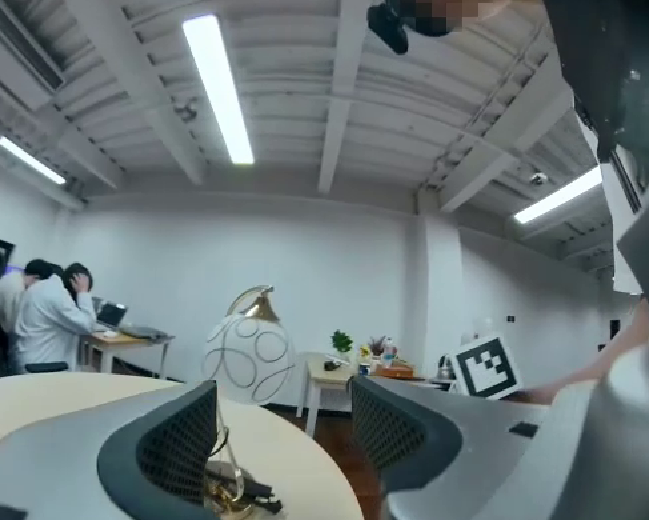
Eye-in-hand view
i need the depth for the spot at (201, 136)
2.001 m
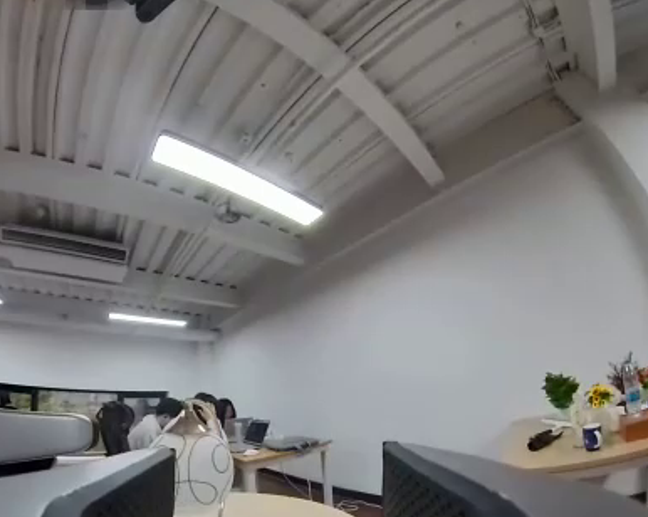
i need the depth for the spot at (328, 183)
2.576 m
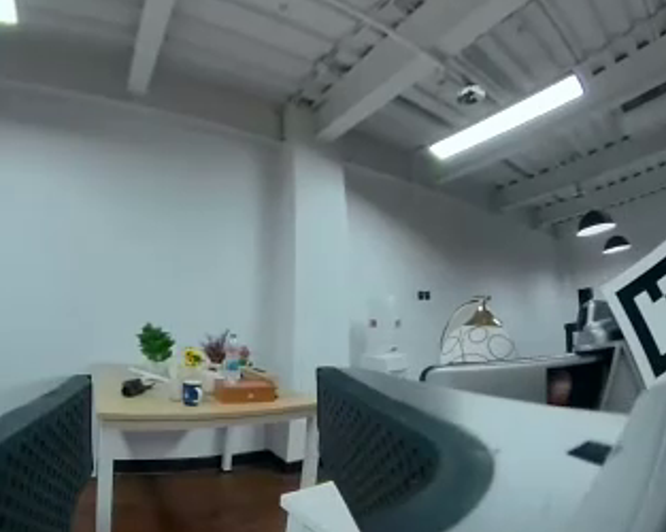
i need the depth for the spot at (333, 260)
2.797 m
